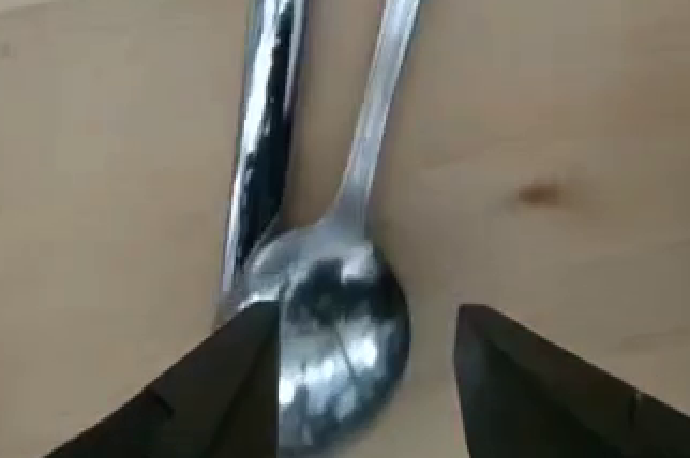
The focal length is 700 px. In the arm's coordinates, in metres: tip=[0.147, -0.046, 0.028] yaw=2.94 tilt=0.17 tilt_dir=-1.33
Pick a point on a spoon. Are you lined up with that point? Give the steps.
Spoon: pixel (335, 332)
Where the gripper would land: (374, 269)
Gap right in the picture: about -0.007 m
Gap up in the picture: about -0.014 m
Picture right, in the arm's axes = (cos(yaw), sin(yaw)) = (cos(2.94), sin(2.94)) = (-0.980, 0.200)
Picture up, in the arm's axes = (-sin(yaw), cos(yaw)) = (-0.200, -0.980)
Move = gap right * picture right + gap up * picture up = -0.007 * (-0.980, 0.200) + (-0.014) * (-0.200, -0.980) = (0.010, 0.012) m
Target = tip + move = (0.147, -0.046) + (0.010, 0.012) = (0.157, -0.034) m
Length of the move = sqrt(0.010^2 + 0.012^2) = 0.016 m
Lined up (within 0.02 m)? 0.016 < 0.02, so yes
